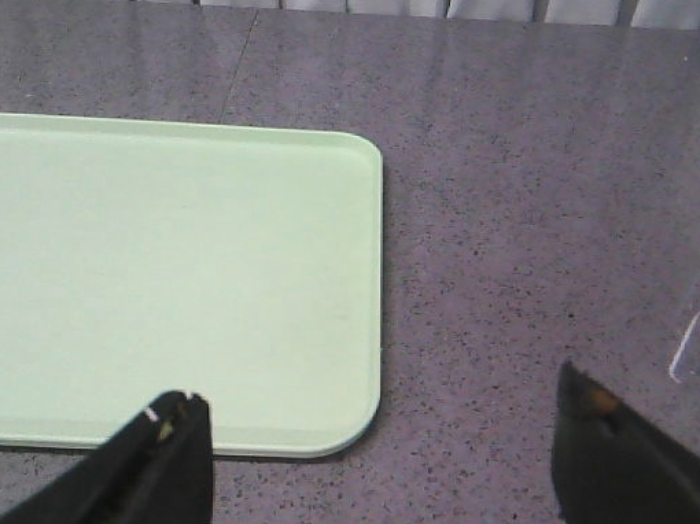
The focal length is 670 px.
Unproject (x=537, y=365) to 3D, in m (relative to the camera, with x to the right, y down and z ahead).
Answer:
(0.099, 0.054, 0.355)

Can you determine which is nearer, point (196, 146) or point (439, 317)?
point (439, 317)

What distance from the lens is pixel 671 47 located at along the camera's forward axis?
640mm

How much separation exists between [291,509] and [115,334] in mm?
136

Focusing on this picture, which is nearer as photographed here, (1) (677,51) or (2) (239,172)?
(2) (239,172)

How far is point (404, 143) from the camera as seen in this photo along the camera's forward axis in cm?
50.8

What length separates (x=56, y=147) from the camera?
0.483m

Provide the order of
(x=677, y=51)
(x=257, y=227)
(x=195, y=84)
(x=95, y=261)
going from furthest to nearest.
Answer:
(x=677, y=51) > (x=195, y=84) > (x=257, y=227) > (x=95, y=261)

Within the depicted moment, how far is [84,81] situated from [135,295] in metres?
0.261

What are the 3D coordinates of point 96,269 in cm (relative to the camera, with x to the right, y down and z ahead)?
(-14.6, 0.4, 39.4)

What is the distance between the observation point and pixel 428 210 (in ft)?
1.472

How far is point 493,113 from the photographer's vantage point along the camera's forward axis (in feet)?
1.784

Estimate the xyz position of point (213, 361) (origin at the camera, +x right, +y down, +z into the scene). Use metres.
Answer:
(-0.070, 0.051, 0.350)

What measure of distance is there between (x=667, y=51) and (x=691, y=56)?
21 millimetres

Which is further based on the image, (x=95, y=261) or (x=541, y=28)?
(x=541, y=28)

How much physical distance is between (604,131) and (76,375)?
0.415 m

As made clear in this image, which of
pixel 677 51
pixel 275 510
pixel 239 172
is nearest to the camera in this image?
pixel 275 510

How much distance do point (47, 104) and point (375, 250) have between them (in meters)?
0.301

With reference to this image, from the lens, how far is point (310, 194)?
454 mm

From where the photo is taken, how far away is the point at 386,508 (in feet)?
0.973

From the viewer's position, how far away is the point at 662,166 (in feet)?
1.621

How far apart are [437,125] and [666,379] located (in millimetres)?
262

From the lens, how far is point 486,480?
0.307 meters
